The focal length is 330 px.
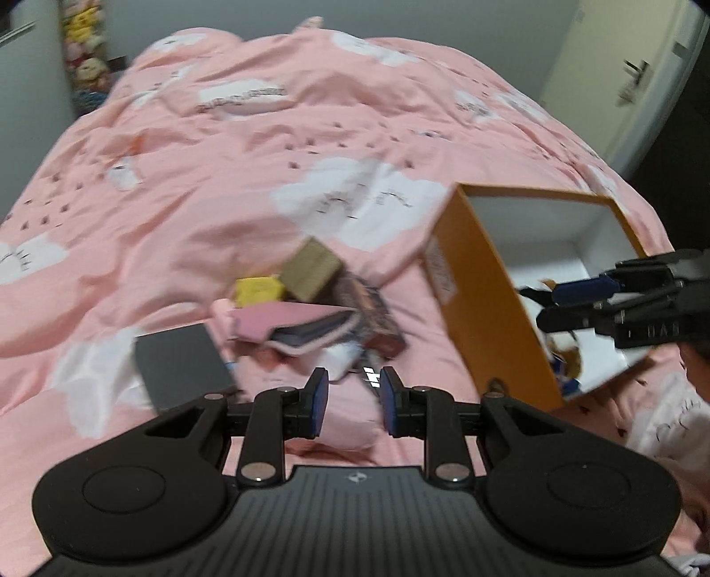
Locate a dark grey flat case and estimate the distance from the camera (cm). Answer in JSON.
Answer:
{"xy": [182, 363], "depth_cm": 24.4}

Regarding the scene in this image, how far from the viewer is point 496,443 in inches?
2.94

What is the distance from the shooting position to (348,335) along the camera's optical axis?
29.1 cm

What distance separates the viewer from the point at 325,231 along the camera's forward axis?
16.33 inches

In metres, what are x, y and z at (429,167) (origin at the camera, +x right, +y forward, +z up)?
(0.120, 0.505, 0.213)

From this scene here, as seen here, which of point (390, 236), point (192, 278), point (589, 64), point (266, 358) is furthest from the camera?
point (589, 64)

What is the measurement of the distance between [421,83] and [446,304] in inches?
23.31

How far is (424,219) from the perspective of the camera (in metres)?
0.43

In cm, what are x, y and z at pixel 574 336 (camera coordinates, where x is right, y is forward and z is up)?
(23.0, 29.4, -4.2)

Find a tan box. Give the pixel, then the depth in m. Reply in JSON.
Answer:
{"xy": [310, 270], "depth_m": 0.331}

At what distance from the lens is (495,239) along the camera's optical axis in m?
0.40

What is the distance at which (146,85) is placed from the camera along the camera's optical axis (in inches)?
20.97

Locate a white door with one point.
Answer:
(621,75)

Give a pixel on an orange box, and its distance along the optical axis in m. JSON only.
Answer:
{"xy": [475, 310], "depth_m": 0.292}

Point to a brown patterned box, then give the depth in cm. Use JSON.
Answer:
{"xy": [377, 315], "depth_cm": 31.7}

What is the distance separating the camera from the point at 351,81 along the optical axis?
57.8cm

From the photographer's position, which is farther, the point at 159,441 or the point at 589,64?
the point at 589,64

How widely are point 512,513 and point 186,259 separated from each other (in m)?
0.35

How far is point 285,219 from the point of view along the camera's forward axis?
386 millimetres

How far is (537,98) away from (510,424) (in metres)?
2.92

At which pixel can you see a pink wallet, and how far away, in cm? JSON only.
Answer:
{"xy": [292, 328], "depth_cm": 25.6}

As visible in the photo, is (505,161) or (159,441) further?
(505,161)

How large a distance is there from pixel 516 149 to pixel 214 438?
2.549ft
